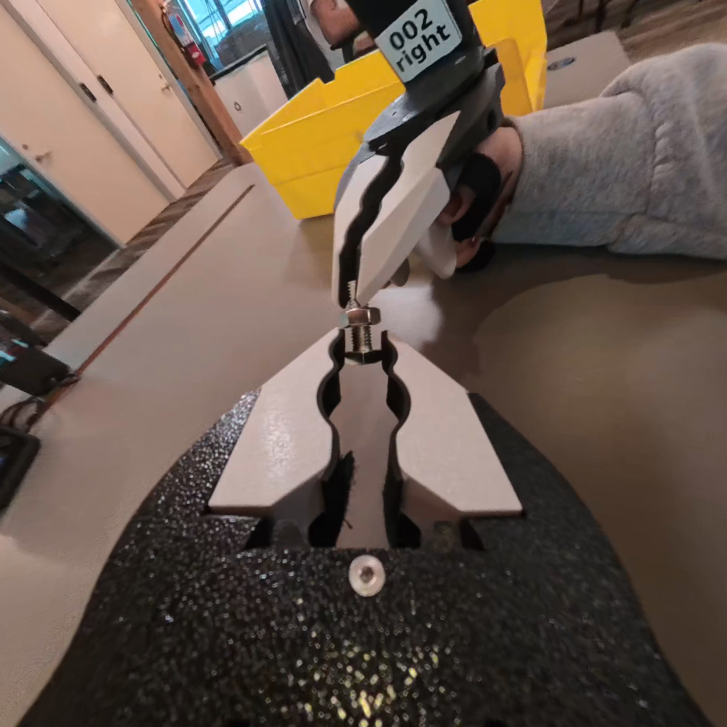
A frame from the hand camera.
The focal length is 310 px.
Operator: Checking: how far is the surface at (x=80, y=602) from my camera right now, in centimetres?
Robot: 18.5
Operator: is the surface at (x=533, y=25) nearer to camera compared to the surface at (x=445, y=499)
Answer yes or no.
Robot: No
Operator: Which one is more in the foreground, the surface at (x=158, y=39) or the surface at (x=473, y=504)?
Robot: surface at (x=473, y=504)
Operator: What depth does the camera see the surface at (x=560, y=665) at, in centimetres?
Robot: 4.1
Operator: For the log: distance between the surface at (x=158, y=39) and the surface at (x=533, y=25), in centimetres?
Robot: 372.3
